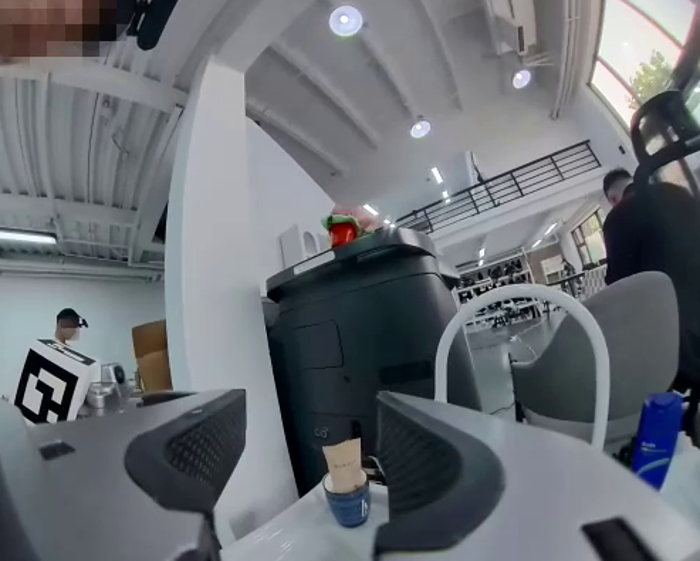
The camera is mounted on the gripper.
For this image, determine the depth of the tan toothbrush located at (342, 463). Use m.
~0.237 metres
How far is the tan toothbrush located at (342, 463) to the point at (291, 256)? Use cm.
~194.7 centimetres
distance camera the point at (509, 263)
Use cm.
~515.8 centimetres
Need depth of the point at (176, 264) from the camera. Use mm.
~454 millimetres
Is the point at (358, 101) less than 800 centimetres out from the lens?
yes
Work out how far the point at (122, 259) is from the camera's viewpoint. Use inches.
~93.5 inches
